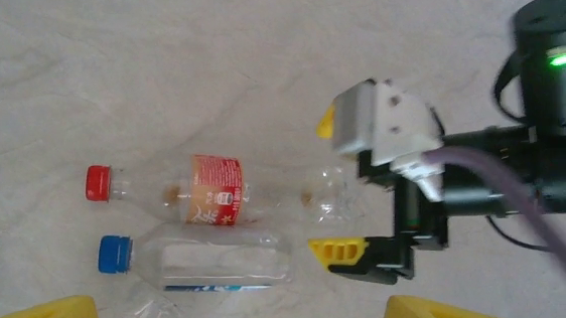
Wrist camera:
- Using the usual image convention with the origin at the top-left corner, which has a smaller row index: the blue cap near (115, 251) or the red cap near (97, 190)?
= the red cap
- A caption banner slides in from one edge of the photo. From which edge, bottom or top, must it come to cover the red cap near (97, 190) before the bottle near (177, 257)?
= top
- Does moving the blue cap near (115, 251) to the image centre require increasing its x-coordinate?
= yes
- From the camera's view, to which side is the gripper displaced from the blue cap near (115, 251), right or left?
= right
